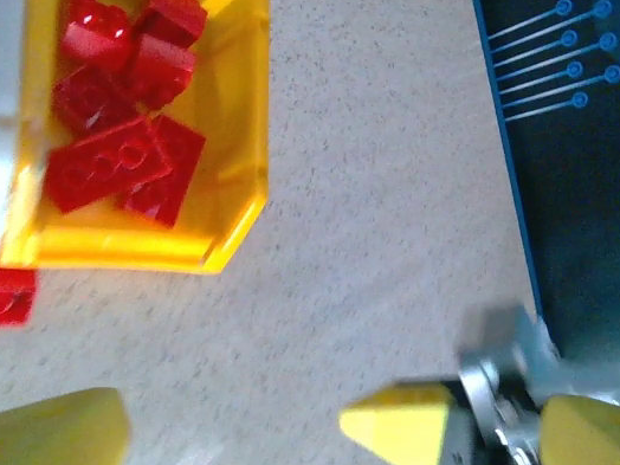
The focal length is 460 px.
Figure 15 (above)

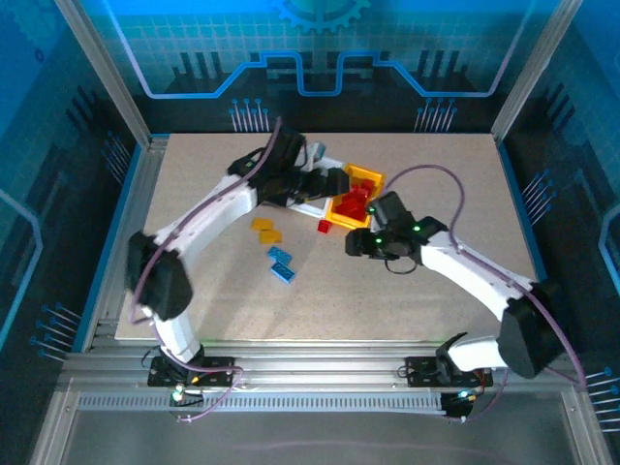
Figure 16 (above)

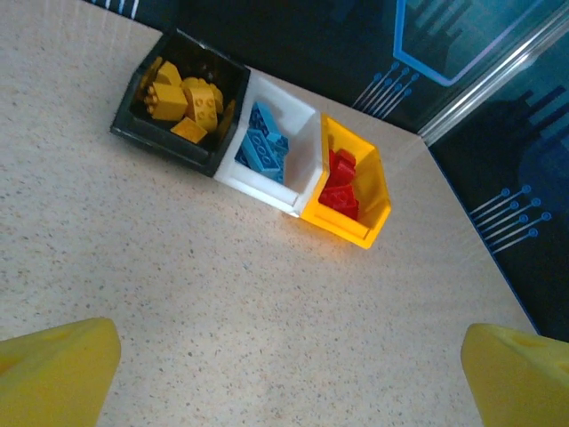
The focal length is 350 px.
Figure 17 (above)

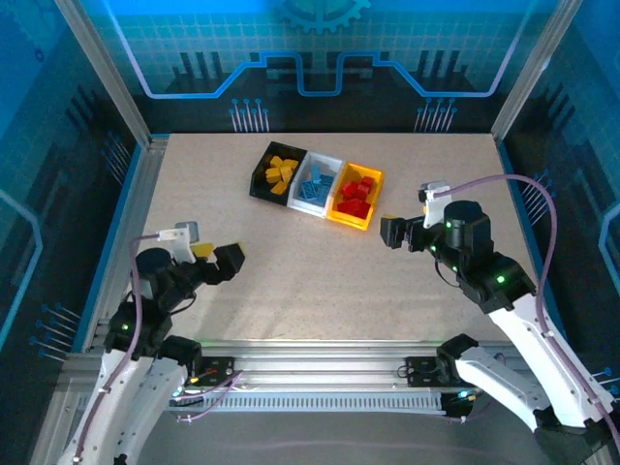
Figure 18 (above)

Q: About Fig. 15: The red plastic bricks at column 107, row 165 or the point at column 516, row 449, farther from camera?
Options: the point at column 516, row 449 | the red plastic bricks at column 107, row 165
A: the red plastic bricks at column 107, row 165
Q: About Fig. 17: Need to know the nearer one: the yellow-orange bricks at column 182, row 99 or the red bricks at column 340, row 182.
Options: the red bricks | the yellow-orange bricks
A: the yellow-orange bricks
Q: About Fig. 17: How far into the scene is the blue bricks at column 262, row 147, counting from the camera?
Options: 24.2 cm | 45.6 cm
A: 45.6 cm
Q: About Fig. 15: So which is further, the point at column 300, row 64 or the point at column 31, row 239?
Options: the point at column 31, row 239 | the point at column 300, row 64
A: the point at column 300, row 64
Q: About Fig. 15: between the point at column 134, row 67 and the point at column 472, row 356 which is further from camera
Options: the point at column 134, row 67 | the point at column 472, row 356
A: the point at column 134, row 67
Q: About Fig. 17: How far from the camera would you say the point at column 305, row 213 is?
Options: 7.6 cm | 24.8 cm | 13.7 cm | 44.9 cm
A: 44.9 cm
